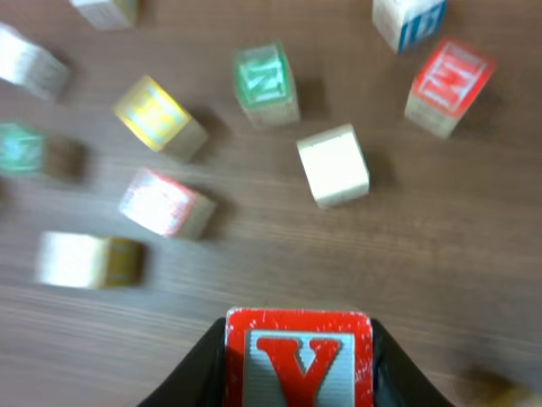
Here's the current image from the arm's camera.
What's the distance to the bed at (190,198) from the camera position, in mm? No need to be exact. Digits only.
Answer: Bed not visible
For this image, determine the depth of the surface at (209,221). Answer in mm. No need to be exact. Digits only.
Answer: 235
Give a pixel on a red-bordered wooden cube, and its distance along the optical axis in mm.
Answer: (298,367), 76mm
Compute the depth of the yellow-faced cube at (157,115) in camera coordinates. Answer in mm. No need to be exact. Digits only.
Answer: 222
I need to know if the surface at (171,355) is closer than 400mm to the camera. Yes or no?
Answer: Yes
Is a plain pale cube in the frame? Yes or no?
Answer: Yes
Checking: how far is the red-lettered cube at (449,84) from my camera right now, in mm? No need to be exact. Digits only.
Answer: 184
